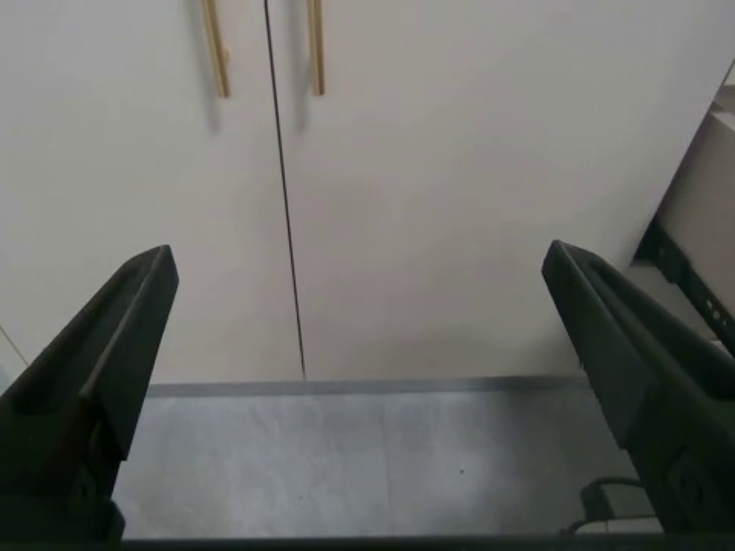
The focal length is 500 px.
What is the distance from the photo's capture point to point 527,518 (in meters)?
0.756

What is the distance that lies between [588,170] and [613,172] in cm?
2.8

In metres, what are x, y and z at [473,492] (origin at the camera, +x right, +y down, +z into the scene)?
(0.166, 0.340, 0.781)

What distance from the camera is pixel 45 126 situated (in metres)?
0.434

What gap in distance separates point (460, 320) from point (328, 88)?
37.9 cm

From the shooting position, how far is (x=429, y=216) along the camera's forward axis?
56.1 cm

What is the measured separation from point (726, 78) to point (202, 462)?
84.2 centimetres

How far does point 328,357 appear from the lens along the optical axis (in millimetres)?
735

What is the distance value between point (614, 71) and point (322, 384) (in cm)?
64.0

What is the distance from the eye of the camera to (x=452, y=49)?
1.417 feet

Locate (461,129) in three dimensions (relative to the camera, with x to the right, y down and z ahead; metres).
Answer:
(0.090, -0.141, 0.487)

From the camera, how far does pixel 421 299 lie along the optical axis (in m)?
0.659

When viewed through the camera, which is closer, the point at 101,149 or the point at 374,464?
the point at 101,149

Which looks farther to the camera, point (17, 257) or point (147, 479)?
point (147, 479)

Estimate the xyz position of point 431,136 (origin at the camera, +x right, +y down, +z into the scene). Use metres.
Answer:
(0.061, -0.135, 0.490)

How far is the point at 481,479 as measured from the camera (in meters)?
0.795

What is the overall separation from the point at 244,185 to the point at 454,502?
1.895 ft

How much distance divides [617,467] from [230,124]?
30.72 inches

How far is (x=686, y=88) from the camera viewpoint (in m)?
0.482

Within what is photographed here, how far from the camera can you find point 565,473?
2.647 ft

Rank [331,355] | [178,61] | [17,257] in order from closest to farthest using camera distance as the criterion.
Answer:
[178,61]
[17,257]
[331,355]

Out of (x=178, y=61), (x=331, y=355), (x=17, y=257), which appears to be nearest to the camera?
(x=178, y=61)

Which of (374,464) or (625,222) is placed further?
(374,464)
